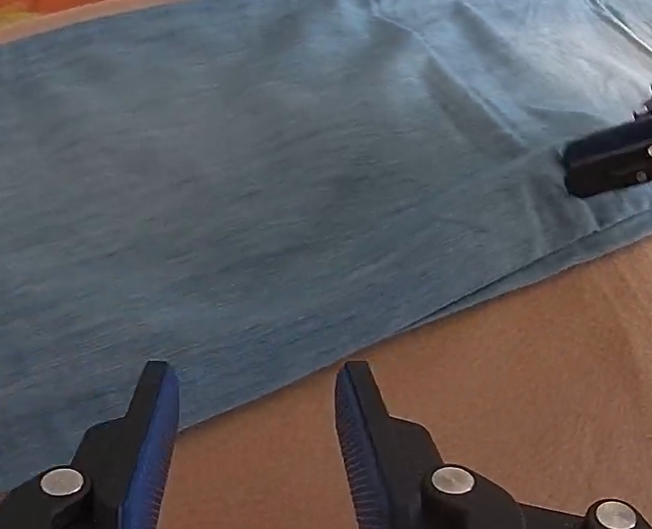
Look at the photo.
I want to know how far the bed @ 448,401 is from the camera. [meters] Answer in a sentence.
Looking through the camera, the bed @ 448,401 is about 0.204 m away.
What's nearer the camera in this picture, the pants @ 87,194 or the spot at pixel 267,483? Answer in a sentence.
The nearer to the camera, of the pants @ 87,194 and the spot at pixel 267,483, is the spot at pixel 267,483.
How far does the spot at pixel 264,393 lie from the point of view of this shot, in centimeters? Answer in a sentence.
The distance from the camera to the spot at pixel 264,393 is 18.4 cm.
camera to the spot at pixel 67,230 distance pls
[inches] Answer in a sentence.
Measured from the camera, the spot at pixel 67,230 is 7.9 in away.
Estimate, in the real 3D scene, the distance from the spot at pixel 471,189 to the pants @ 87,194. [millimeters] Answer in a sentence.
The 3D distance between the spot at pixel 471,189 and the pants @ 87,194 comes to 168 mm.
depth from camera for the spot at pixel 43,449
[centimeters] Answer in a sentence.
Looking through the camera, the spot at pixel 43,449 is about 15.5 cm away.
